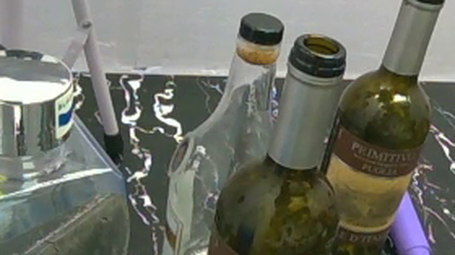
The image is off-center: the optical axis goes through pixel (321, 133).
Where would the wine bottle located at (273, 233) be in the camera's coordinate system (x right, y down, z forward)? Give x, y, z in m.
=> [-0.026, 0.055, 0.354]
